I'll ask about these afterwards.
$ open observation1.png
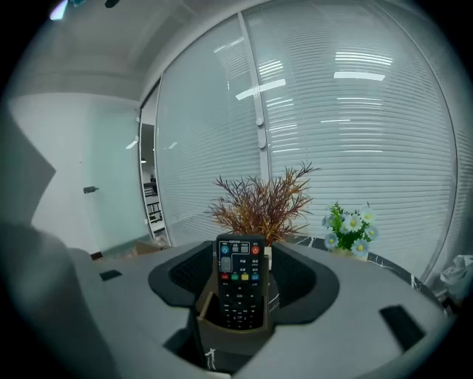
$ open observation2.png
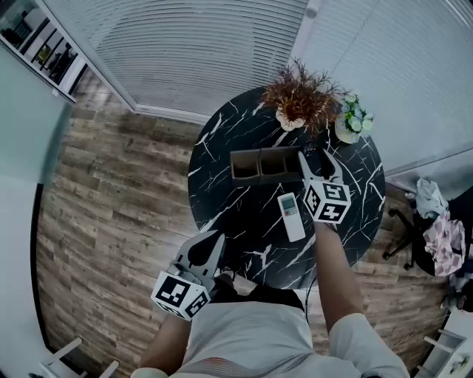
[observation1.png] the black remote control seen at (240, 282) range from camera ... 10 centimetres.
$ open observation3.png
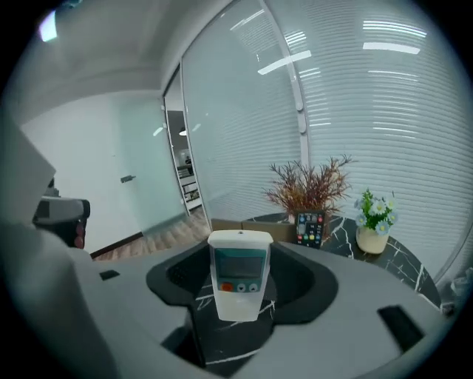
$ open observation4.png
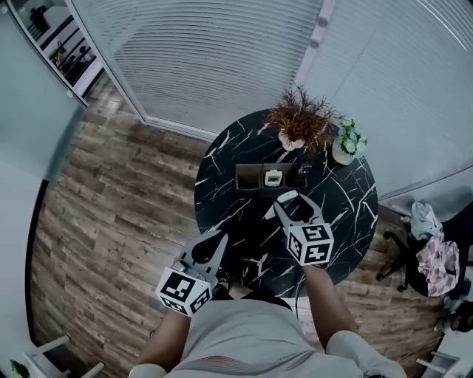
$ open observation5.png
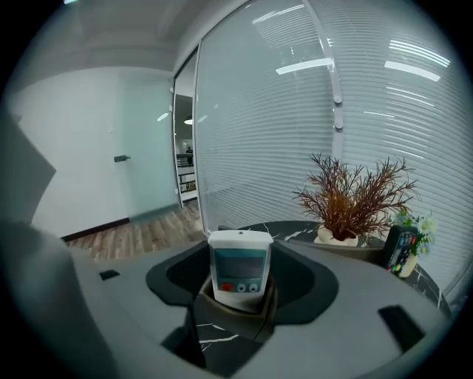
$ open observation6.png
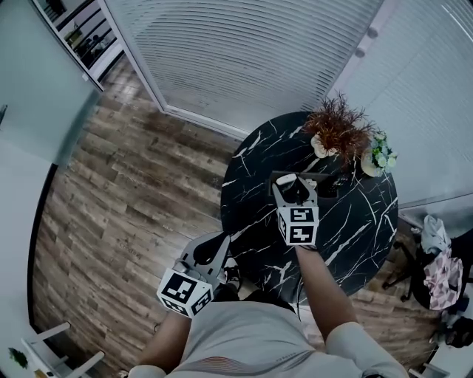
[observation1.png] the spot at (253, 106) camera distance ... 44 centimetres.
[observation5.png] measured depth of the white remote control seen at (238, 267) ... 9 centimetres.
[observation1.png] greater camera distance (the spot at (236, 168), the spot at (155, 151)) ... The spot at (155, 151).
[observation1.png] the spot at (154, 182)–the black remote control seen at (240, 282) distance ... 239 centimetres.
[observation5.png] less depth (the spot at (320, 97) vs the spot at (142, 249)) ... The spot at (320, 97).
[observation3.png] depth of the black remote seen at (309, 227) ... 16 centimetres.
